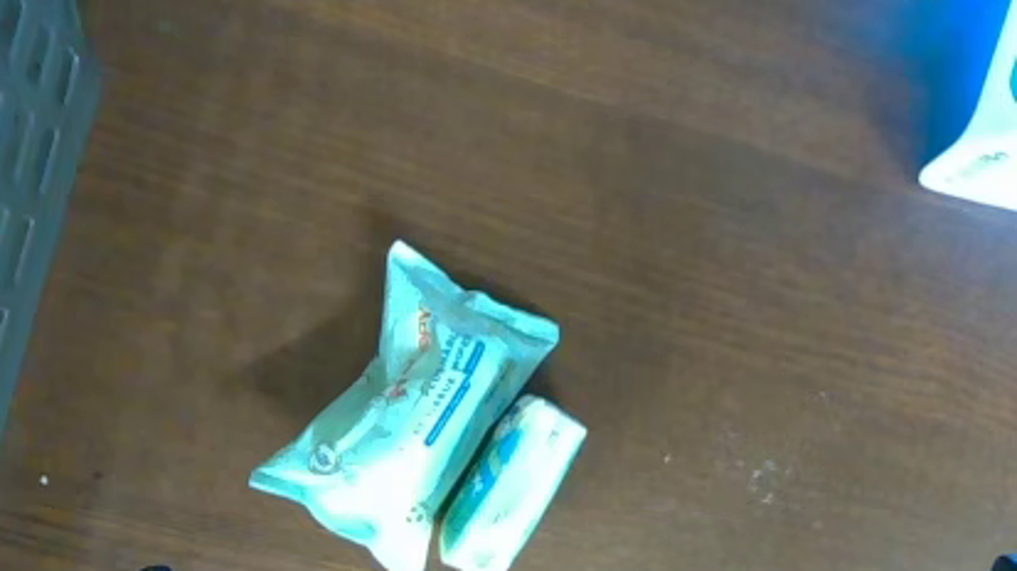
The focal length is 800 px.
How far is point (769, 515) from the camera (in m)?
0.387
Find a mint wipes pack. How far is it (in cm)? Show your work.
Pixel: (377, 459)
Edges: (332, 531), (477, 294)
Size in the image = sqrt((477 - 332)^2 + (531 - 294)^2) = 278 px
Real size: about 11.7 cm
Depth = focal length * real size / size in the image = 800 * 11.7 / 278 = 33.7 cm
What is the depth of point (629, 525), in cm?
37.8
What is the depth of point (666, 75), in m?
0.394
